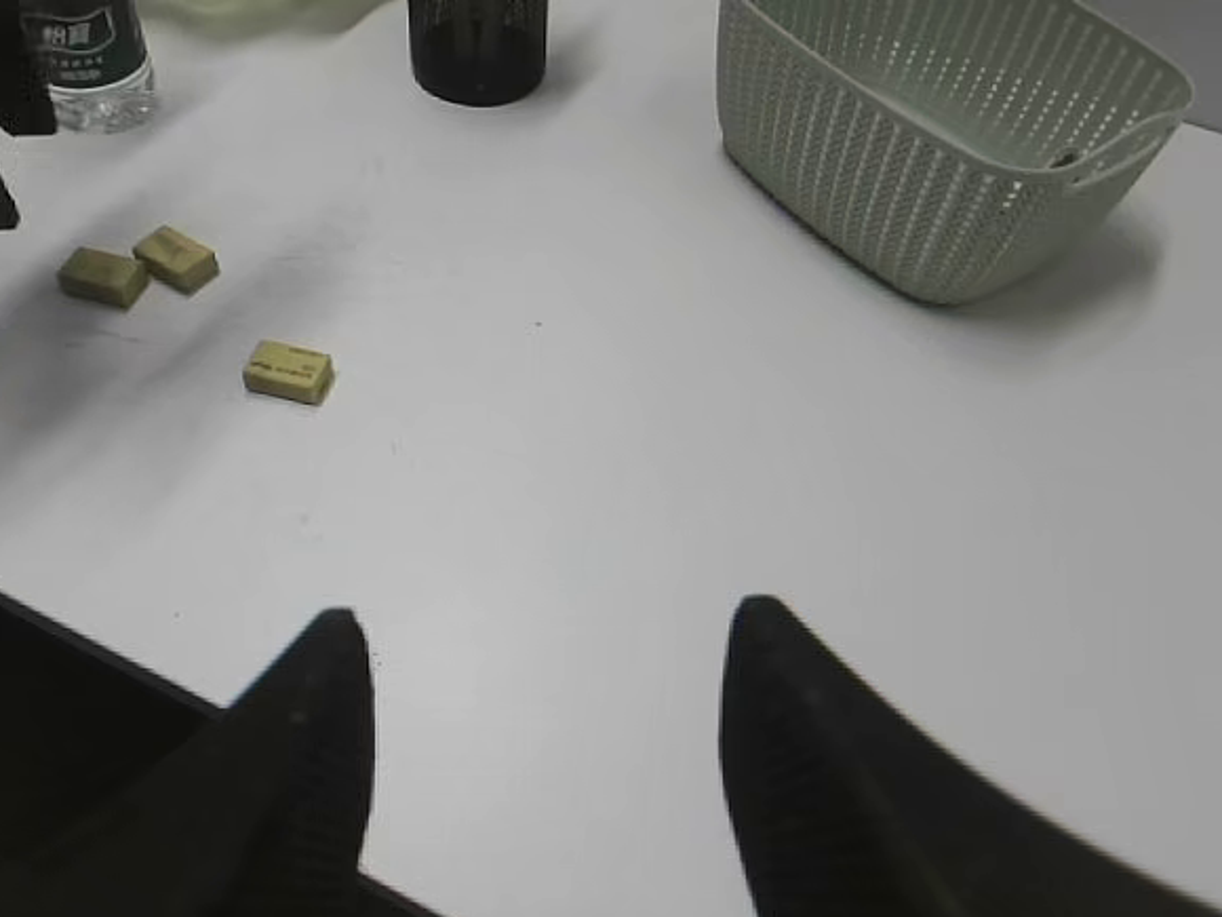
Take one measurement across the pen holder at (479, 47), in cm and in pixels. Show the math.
Real span ≈ 7.7 cm
Edge pixels: (409, 53), (546, 53)
Span in the image = 546 − 409 = 137 px
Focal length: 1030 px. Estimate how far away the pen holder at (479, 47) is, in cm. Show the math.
Depth = focal length × real span / span in the image = 1030 × 7.7 / 137 = 57.9 cm
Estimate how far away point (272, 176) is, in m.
0.54
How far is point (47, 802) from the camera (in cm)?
106.1
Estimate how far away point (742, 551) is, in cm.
40.7
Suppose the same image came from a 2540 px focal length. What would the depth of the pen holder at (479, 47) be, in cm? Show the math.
Depth = focal length × real span / span in the image = 2540 × 7.7 / 137 = 142.8 cm
